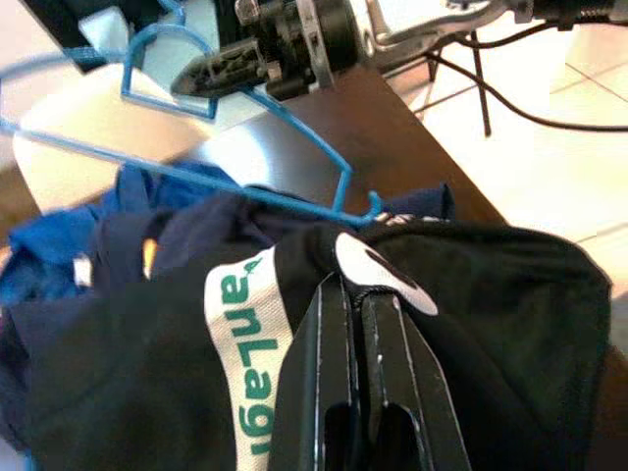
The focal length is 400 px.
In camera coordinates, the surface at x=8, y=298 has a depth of 397 mm.
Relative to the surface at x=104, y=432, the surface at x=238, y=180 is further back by 345 mm.
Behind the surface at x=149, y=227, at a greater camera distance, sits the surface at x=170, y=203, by 60 mm.
